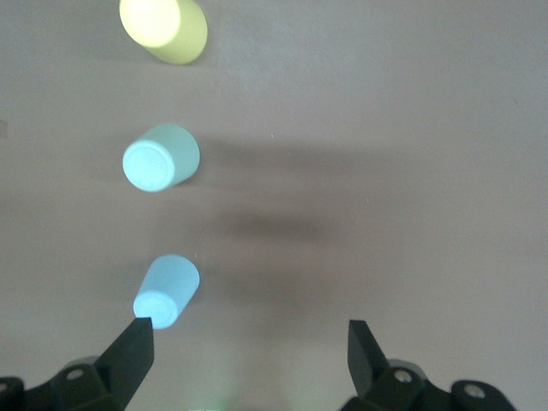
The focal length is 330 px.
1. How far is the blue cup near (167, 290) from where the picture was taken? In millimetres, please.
About 412 millimetres from the camera.
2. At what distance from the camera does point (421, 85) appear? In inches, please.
15.8 inches or so.
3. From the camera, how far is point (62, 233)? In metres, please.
Depth: 0.468 metres.
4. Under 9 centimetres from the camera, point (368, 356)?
no
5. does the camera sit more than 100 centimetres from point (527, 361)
no
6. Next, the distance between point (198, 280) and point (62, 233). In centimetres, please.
I'd say 20.3 centimetres.
